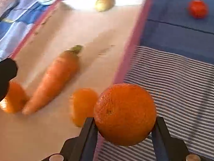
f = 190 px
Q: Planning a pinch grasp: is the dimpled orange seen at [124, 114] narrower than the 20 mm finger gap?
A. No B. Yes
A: A
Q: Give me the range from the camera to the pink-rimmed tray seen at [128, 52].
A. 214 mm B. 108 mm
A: A
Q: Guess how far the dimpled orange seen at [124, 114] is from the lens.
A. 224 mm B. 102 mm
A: B
